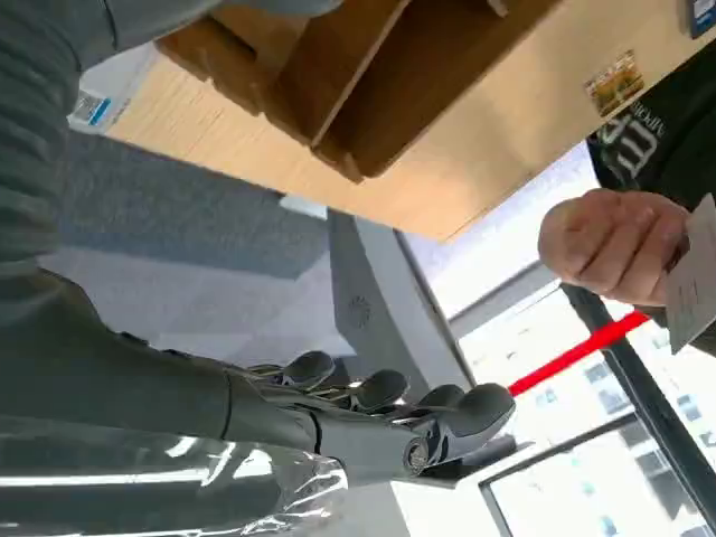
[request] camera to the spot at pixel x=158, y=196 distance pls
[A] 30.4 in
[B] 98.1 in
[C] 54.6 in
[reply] C
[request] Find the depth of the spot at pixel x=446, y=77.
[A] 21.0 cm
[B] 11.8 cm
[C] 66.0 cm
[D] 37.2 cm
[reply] A
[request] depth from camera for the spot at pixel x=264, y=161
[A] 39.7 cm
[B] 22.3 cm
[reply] A
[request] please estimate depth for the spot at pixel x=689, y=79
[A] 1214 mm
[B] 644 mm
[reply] B
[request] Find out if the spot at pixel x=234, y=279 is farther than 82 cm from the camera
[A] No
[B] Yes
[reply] B
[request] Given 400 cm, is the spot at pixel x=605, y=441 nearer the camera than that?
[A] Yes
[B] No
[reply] A
